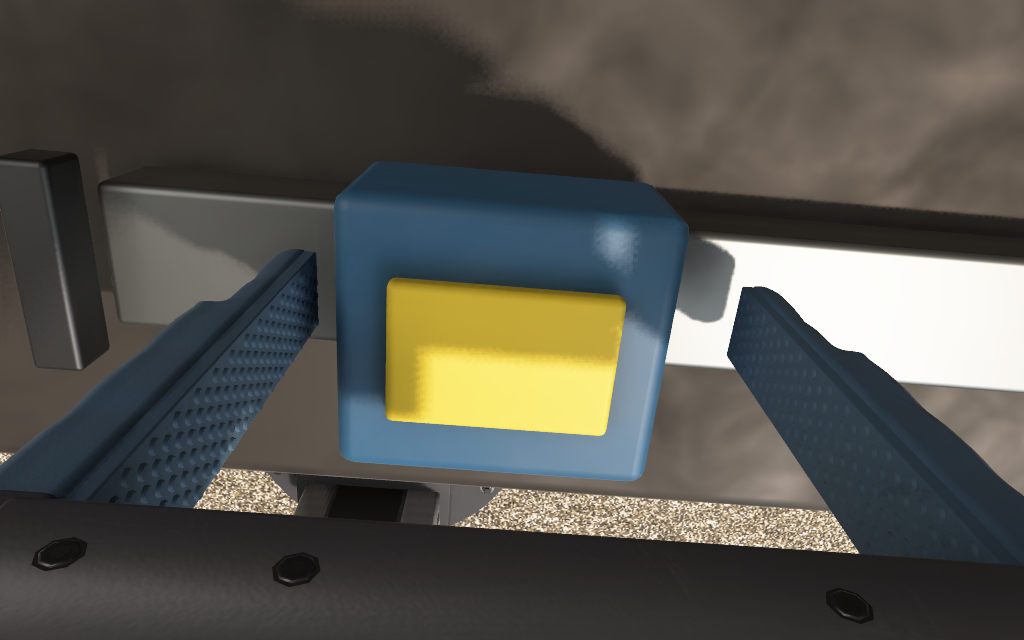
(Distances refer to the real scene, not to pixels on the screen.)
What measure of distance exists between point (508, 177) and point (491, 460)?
8.2cm

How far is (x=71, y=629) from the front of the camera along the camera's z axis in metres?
0.06

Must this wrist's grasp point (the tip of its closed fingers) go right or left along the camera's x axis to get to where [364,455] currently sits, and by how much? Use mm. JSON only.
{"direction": "left", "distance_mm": 47}

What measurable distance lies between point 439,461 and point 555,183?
0.09 m

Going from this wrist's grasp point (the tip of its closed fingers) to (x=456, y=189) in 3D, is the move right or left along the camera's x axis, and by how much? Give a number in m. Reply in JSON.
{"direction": "left", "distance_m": 0.019}

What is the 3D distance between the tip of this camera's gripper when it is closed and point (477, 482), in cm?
11.7

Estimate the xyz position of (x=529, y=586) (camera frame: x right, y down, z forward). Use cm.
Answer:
(0.2, 2.8, 7.0)

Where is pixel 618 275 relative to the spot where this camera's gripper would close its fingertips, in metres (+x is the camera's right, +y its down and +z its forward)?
(0.022, -0.007, -0.038)

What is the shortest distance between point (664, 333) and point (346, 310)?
0.273 feet

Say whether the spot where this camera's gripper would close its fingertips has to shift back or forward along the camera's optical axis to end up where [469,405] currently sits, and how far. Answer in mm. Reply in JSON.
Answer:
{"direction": "back", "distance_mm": 30}

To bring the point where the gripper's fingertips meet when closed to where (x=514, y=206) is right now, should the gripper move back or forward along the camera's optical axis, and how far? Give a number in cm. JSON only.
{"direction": "back", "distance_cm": 4.2}

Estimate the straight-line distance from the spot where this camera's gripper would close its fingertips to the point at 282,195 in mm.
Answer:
86

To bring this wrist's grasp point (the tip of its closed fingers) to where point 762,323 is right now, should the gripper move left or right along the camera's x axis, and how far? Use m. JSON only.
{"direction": "right", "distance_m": 0.065}

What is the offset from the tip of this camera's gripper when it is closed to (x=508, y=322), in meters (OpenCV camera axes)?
(-0.006, 0.005, -0.040)

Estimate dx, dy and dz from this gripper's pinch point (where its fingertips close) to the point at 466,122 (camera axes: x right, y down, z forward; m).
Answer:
(-0.021, -0.064, 0.026)

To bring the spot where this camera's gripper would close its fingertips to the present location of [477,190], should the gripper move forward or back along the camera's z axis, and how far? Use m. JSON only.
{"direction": "back", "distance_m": 0.032}

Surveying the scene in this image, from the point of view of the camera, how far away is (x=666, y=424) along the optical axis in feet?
0.93

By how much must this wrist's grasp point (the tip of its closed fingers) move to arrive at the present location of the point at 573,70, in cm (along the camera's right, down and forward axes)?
(1.6, -8.0, 2.0)

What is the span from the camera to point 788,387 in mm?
167

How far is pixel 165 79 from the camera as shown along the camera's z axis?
0.752ft
